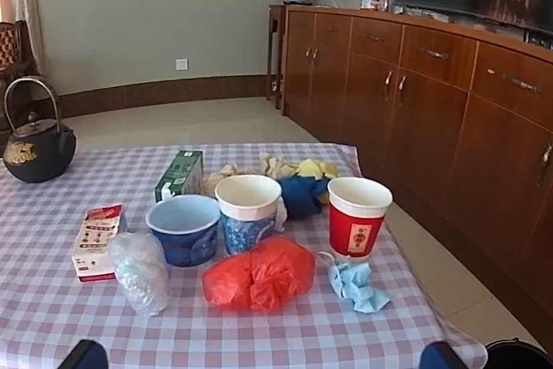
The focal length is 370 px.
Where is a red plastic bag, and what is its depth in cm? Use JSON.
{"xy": [258, 275], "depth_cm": 34.3}
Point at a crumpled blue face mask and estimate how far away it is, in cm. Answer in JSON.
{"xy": [358, 285], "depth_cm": 34.3}
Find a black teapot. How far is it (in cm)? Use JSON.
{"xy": [39, 147], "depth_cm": 55.1}
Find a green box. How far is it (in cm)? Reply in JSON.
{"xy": [180, 175], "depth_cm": 49.3}
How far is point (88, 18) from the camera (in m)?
2.142
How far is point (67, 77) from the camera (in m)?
2.341
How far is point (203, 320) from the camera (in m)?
0.349
